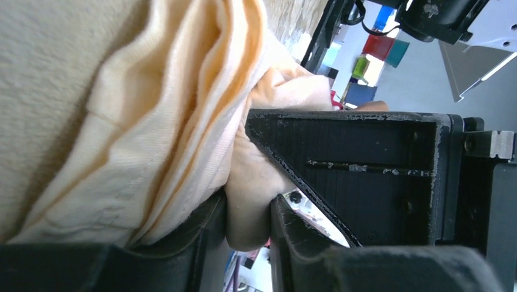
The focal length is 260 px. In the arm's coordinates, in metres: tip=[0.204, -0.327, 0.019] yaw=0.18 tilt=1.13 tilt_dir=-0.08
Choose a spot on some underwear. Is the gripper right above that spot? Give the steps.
Underwear: at (152, 121)
Spot straight below the gripper: (225, 179)
Error right in the picture ~ -0.021 m
Error up in the picture ~ 0.088 m
Picture right, in the arm's axes = (cos(yaw), sin(yaw)) = (cos(0.18), sin(0.18)) = (0.984, 0.179)
Picture up, in the arm's axes = (-sin(yaw), cos(yaw)) = (-0.179, 0.984)
Move = error right * picture right + error up * picture up = -0.021 * (0.984, 0.179) + 0.088 * (-0.179, 0.984) = (-0.036, 0.083) m
Goal = tip + move = (0.204, -0.327) + (-0.036, 0.083) = (0.168, -0.244) m
Length of the move = sqrt((-0.036)**2 + 0.083**2) = 0.090 m
Lined up (within 0.02 m)? 0.090 >= 0.02, so no
